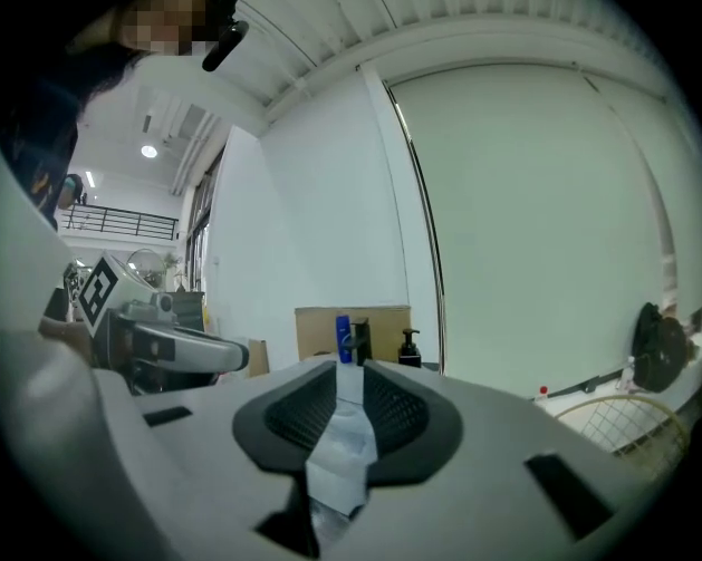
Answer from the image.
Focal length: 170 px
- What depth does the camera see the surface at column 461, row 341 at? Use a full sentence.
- From the look of it, the surface at column 461, row 341 is 61 centimeters from the camera.
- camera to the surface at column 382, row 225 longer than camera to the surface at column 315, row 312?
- No
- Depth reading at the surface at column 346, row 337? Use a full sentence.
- Measured from the camera, the surface at column 346, row 337 is 60 centimeters away.
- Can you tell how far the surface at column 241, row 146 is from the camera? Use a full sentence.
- The depth of the surface at column 241, row 146 is 151 centimeters.
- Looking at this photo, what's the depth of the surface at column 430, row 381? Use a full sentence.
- The surface at column 430, row 381 appears at a camera distance of 7 centimeters.
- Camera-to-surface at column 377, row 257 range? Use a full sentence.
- The z-distance from the camera to the surface at column 377, row 257 is 68 centimeters.
